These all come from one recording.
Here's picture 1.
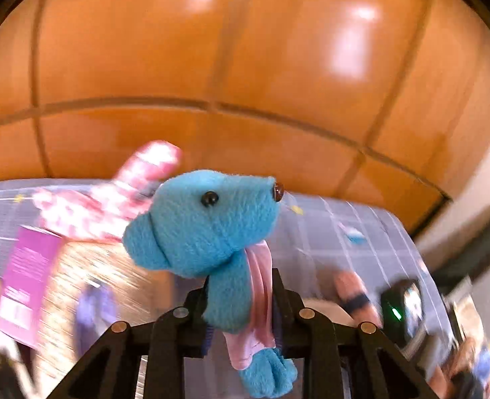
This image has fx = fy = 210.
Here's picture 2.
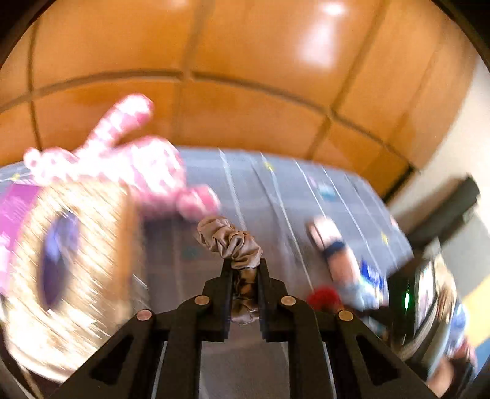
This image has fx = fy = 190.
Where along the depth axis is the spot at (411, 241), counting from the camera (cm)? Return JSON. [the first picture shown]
{"answer_cm": 51.6}
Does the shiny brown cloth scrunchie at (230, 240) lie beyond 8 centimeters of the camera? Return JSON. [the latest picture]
{"answer": true}
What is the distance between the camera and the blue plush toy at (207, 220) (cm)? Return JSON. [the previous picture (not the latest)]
{"answer_cm": 8.3}
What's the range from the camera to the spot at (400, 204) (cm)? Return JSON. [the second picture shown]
{"answer_cm": 106.9}
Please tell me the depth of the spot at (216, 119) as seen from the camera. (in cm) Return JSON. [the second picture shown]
{"answer_cm": 37.6}
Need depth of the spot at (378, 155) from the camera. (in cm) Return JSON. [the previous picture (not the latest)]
{"answer_cm": 46.6}
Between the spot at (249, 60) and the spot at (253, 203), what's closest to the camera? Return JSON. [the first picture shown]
{"answer": "spot at (253, 203)"}
